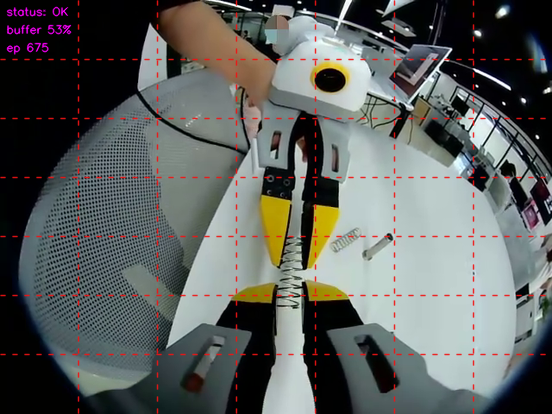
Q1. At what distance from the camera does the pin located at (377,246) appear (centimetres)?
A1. About 21.1 centimetres.

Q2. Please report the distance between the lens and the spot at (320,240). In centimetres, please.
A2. About 12.7 centimetres.

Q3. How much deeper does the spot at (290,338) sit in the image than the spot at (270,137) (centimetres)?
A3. About 2.6 centimetres.

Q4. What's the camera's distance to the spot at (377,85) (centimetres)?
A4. About 43.8 centimetres.

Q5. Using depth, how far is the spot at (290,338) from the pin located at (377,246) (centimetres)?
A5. About 15.5 centimetres.

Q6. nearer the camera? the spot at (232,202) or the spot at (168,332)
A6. The spot at (168,332).

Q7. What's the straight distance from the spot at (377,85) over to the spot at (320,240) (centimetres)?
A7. About 57.8 centimetres.

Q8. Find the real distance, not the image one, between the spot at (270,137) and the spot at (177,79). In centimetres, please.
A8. About 18.3 centimetres.

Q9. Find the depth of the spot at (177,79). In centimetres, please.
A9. About 17.2 centimetres.

